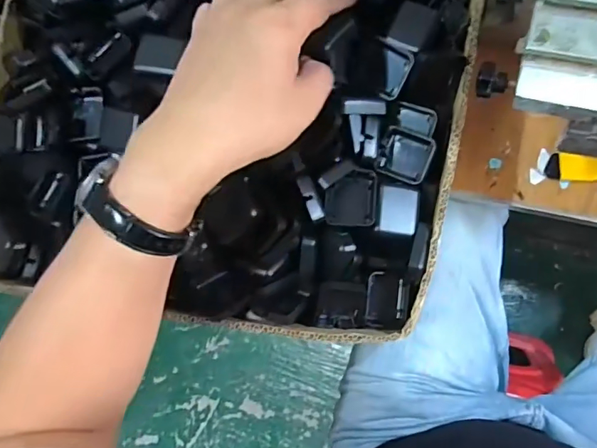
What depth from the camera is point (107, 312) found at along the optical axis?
0.32 metres

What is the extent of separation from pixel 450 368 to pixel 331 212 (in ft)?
0.82

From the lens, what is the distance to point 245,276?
0.41 m

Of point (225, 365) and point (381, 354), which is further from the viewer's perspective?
point (225, 365)

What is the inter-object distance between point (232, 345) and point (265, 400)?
162mm

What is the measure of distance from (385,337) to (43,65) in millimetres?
374

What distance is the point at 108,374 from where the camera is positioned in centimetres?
34.4

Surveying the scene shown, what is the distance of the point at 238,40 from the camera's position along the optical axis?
31.3 cm

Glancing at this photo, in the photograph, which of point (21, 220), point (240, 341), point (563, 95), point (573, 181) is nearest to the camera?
point (563, 95)

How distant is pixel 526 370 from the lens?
0.71 m

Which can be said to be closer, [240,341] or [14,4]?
[14,4]

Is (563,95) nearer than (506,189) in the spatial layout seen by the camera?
Yes

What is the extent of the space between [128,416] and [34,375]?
1.10 m

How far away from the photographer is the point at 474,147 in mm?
498

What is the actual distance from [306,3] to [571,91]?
181mm

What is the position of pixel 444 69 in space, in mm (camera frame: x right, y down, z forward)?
(122, -128, 388)

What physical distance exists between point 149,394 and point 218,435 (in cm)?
20.9

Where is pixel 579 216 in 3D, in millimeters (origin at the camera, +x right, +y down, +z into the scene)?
(289, -8, 449)

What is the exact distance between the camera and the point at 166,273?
35.6cm

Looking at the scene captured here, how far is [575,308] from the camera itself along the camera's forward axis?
39.45 inches

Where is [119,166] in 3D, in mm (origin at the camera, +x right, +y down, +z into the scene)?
(-104, -34, 322)

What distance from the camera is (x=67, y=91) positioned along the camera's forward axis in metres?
0.47

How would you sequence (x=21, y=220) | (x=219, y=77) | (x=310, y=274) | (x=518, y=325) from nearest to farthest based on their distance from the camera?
(x=219, y=77), (x=310, y=274), (x=21, y=220), (x=518, y=325)
